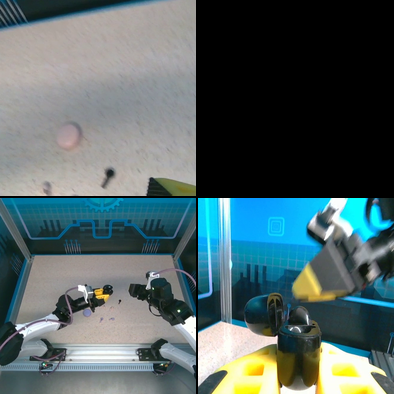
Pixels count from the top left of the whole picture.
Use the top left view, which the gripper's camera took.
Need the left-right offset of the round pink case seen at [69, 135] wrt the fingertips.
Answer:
0.7 cm right.
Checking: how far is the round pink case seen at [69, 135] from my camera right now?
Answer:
Approx. 43.4 cm.
